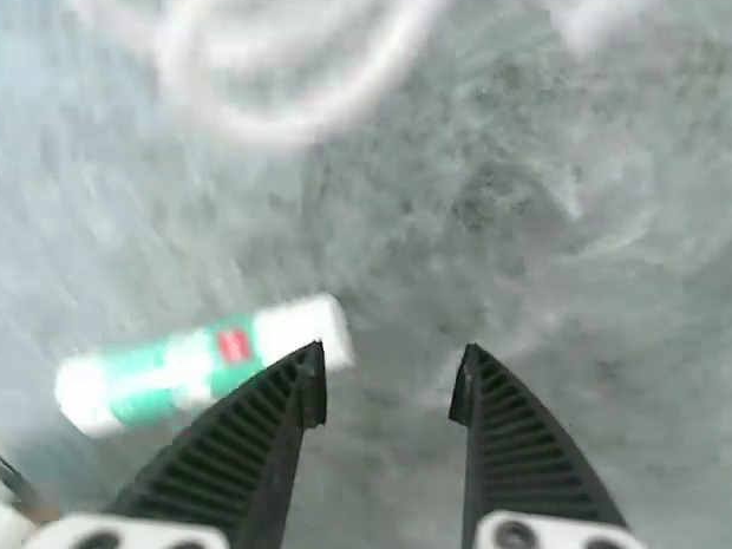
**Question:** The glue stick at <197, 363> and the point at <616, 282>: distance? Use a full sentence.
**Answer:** Measured in 3D, the distance from the glue stick at <197, 363> to the point at <616, 282> is 12.2 cm.

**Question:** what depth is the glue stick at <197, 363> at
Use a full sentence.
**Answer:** The range from the camera to the glue stick at <197, 363> is 15.5 cm.

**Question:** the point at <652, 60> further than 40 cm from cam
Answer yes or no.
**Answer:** No.

